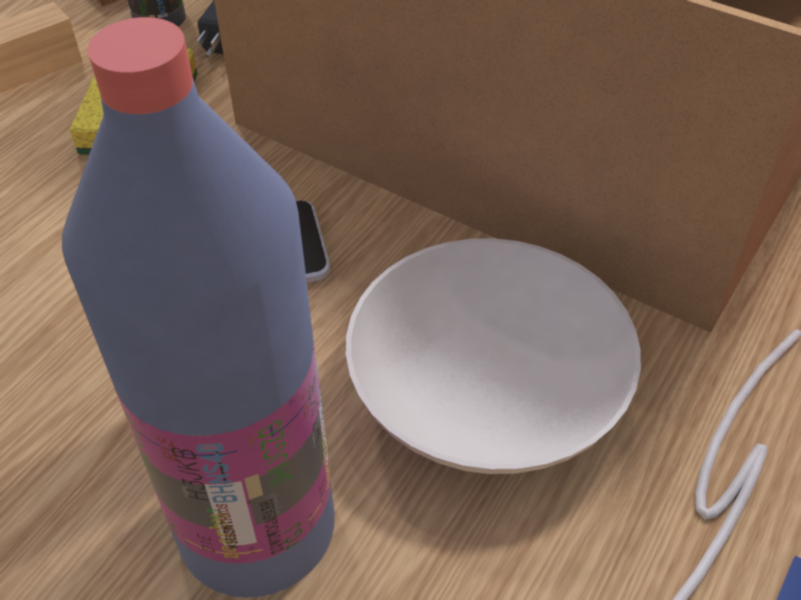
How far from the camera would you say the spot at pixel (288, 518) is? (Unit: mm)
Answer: Roughly 460 mm.
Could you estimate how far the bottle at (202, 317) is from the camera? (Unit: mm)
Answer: Roughly 336 mm.
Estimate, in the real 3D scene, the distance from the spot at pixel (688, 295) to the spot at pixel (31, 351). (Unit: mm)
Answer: Roughly 424 mm.
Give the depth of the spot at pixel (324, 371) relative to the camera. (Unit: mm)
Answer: Roughly 604 mm.
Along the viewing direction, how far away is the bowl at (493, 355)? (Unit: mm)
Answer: Roughly 606 mm.
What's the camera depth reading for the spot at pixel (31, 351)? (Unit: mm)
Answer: Roughly 616 mm.
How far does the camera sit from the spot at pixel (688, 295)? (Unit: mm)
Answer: Roughly 612 mm.
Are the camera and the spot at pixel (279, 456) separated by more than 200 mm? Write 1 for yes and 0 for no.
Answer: 1
